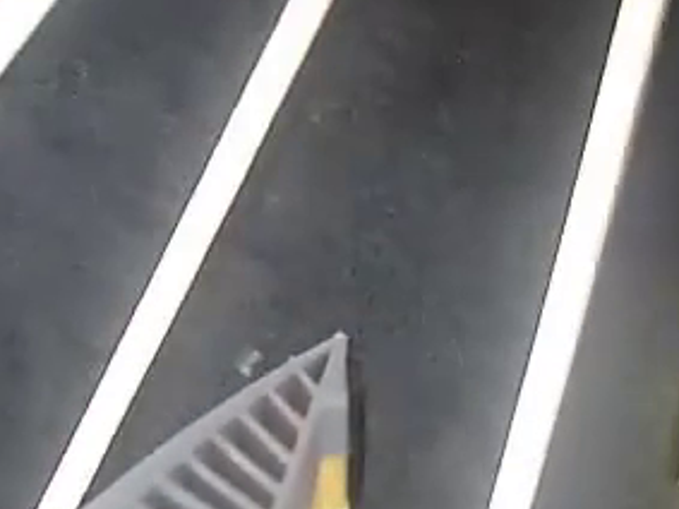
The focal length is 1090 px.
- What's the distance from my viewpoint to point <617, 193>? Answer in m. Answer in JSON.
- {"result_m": 0.162}
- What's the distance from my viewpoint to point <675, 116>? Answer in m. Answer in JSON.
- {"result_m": 0.158}
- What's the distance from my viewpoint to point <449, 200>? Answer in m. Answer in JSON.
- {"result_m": 0.173}
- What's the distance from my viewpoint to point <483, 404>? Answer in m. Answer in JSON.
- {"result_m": 0.175}
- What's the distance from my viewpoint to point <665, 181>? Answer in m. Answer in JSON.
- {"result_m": 0.160}
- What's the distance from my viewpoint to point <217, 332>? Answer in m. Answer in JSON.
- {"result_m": 0.191}
